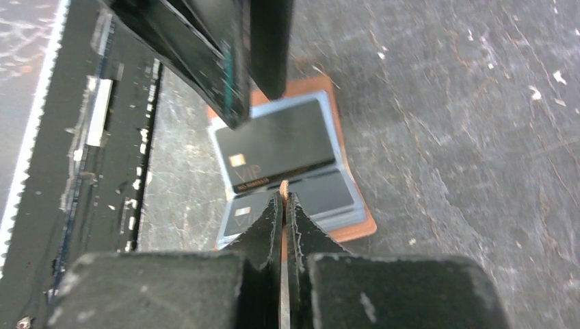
> What's the distance from my viewpoint to the spot at pixel <227, 96>?
5.8 in
> The spot at pixel <159, 242> is how far from the camera?
9.7 in
> At what distance from the camera does the spot at pixel <464, 155> appear?
9.3 in
> Estimate how far the spot at pixel <276, 166> lies from the spot at pixel <206, 72> in the physical scene.
4.1 in
> So how far away from us is the spot at pixel <383, 213> in this picture?
9.1 in
> Please compute the straight-line distance between the spot at pixel <464, 155> and the spot at pixel <383, 213>.
3.2 in
